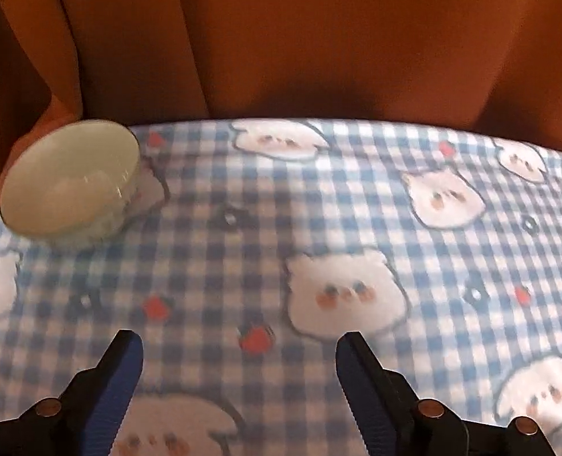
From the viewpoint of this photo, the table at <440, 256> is 30cm away.
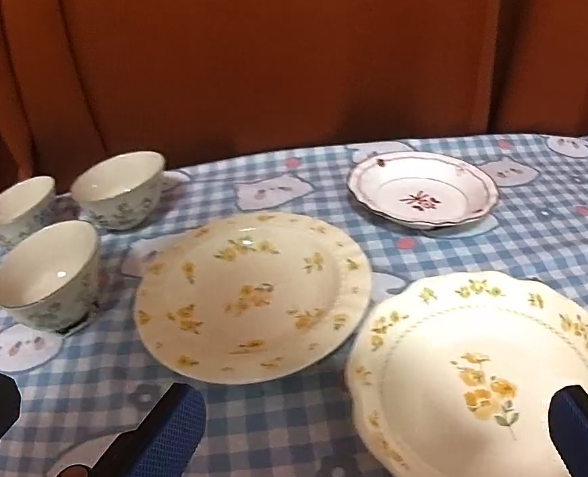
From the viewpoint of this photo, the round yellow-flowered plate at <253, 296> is 38cm away.
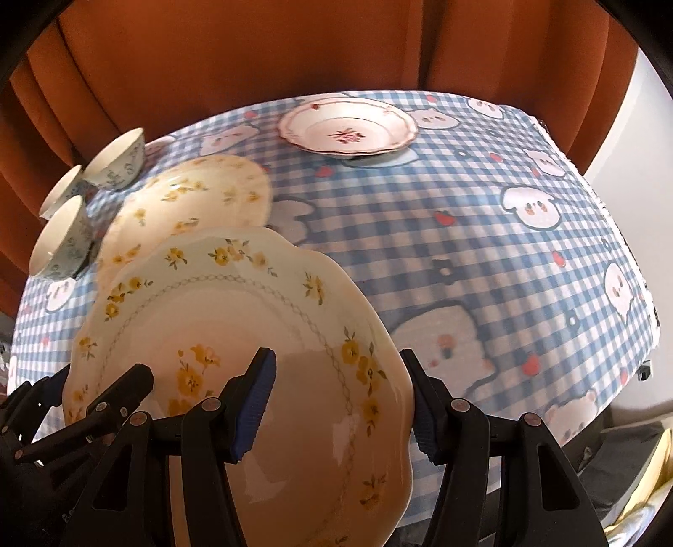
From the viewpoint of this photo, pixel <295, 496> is 10cm away.
